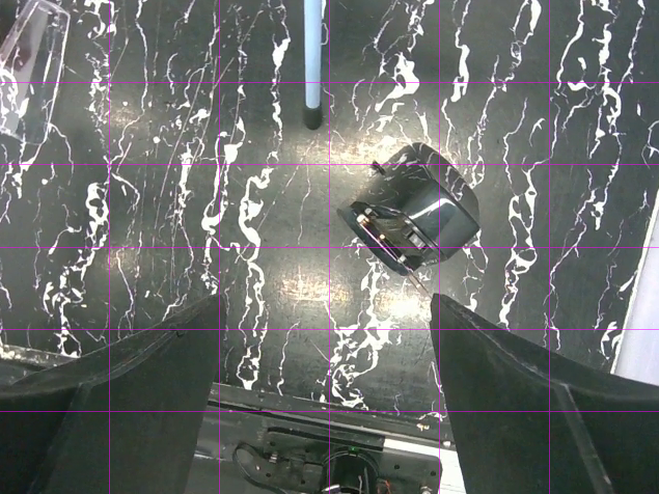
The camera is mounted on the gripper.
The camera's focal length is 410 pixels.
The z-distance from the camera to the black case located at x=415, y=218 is twenty-six centimetres.
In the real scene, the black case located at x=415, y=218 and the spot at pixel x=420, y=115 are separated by eighteen centimetres, point to point.
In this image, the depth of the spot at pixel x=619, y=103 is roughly thirty-eight centimetres.
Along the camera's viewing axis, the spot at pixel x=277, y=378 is forty-five centimetres out.
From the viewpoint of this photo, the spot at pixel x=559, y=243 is forty centimetres away.
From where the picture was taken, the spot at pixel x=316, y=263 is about forty-three centimetres away.
